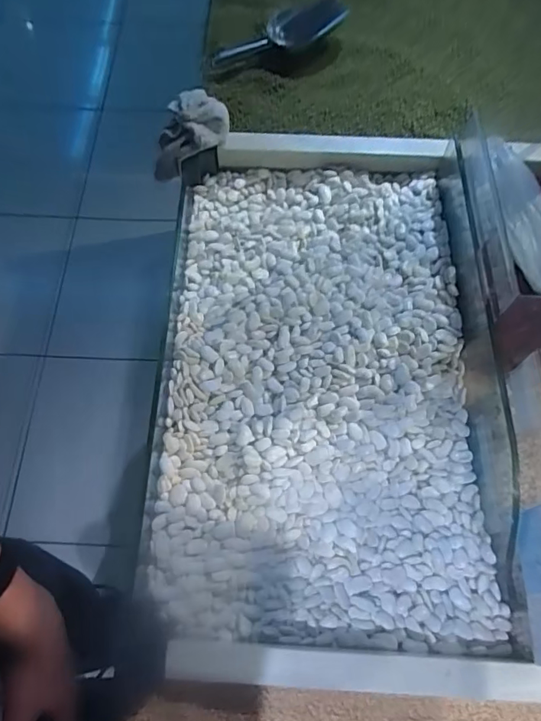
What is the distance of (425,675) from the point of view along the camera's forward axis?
43.2 cm

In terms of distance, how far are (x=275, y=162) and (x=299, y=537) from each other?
556 mm

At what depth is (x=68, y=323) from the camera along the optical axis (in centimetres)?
202.5

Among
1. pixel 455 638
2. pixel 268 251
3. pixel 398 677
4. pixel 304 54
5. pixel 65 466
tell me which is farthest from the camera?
pixel 65 466

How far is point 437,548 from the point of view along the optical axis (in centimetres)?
53.4

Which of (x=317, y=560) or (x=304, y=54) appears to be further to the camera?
(x=304, y=54)

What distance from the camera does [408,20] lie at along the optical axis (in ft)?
3.10

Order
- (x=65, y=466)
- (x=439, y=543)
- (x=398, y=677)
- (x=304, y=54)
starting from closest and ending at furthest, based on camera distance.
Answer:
1. (x=398, y=677)
2. (x=439, y=543)
3. (x=304, y=54)
4. (x=65, y=466)

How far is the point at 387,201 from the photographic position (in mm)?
744

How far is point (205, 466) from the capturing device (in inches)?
22.87

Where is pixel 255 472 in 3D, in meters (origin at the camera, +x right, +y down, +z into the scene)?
(-0.022, 0.145, 0.574)

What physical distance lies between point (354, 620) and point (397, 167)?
645 mm

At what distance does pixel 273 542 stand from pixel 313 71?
2.632ft

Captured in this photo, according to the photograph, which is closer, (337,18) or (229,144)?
(229,144)

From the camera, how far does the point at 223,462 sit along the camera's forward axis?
58.4 cm

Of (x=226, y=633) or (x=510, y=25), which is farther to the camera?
(x=510, y=25)

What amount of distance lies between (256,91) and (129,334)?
4.584 feet

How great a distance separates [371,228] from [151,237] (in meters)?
1.20

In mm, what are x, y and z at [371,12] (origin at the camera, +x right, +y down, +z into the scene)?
(173, -605, 932)

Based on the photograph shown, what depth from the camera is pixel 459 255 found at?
2.228 feet

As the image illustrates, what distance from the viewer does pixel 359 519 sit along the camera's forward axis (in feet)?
1.83

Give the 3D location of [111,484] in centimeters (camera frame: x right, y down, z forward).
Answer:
(-59.8, 47.6, 168.4)

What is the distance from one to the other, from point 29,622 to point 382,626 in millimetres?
359
